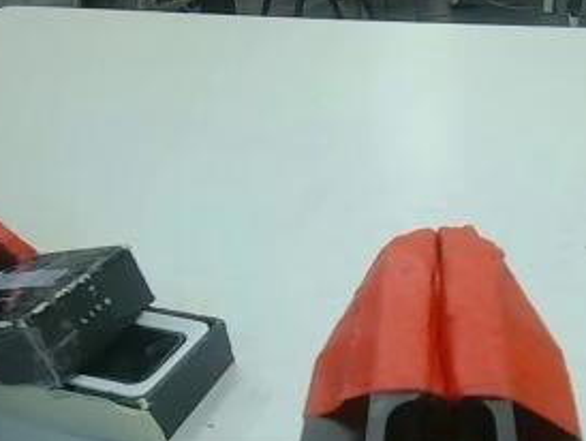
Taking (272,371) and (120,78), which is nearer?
(272,371)

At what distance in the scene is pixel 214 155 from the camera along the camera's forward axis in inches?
18.02

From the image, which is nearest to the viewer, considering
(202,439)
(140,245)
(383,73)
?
(202,439)

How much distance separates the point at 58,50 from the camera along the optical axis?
2.557ft

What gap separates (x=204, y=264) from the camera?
33.2cm

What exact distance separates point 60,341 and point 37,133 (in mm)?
344

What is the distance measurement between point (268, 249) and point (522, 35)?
0.451m

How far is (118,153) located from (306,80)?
0.182 metres

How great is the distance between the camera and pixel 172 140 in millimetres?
490

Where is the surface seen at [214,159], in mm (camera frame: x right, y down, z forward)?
(-49, -39, 450)

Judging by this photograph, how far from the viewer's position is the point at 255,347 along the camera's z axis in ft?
0.870

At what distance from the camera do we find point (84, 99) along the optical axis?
604mm

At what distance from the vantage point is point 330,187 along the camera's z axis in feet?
1.272

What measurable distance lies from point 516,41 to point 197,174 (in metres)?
0.371

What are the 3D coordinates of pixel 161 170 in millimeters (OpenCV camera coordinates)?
(-82, -30, 446)

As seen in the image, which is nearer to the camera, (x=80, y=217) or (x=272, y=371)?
(x=272, y=371)

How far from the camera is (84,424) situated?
23.4 centimetres
